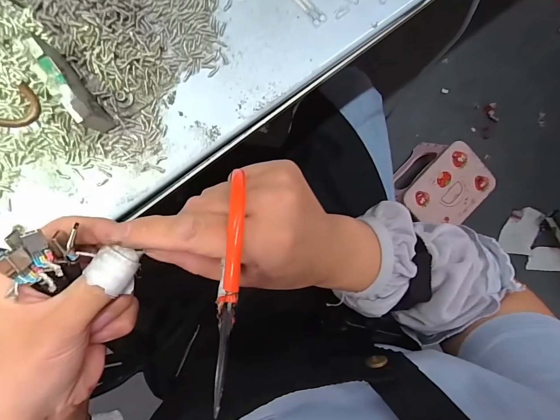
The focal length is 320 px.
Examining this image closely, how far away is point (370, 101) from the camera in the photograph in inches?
19.77

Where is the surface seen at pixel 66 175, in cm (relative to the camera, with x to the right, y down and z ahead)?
(-14.2, -2.2, 22.0)

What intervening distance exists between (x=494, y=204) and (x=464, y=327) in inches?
41.65

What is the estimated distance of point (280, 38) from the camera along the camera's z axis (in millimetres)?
230

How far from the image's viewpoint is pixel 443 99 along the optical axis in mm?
1001

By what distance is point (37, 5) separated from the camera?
20.5 centimetres

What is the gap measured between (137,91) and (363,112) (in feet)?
1.17

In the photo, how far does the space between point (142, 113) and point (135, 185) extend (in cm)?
4.8

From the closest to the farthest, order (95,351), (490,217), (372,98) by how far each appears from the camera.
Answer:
(95,351)
(372,98)
(490,217)

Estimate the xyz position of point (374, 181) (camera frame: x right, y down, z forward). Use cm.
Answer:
(13.9, -4.2, 47.5)

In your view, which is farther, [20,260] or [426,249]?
[426,249]

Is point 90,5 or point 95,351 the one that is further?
point 90,5

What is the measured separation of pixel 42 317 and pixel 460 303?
264 mm

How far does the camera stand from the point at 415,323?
0.25 m

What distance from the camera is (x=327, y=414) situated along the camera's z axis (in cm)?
20.4

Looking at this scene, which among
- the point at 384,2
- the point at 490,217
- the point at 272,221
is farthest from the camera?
the point at 490,217

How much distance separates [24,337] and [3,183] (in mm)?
115

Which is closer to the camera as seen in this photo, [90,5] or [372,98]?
[90,5]

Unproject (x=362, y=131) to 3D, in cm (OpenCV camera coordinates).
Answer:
(12.3, -11.6, 48.3)

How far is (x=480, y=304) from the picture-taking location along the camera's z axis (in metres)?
0.25

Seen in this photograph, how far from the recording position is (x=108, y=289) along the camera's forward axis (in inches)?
6.32

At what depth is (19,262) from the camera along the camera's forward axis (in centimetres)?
15.3
